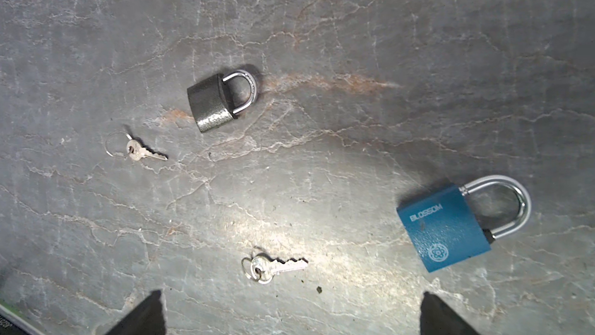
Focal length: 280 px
Compare the small key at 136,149 and the blue padlock at 448,235: which one is closer to the gripper's fingertips? Answer in JSON. -> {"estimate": "blue padlock"}
Sideways direction to move the gripper away from the grey padlock at 213,109? Answer in JSON. -> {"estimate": "right"}
In the image, is the blue padlock at 448,235 up or down from the grey padlock at 213,109? Answer in JSON. -> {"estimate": "down"}
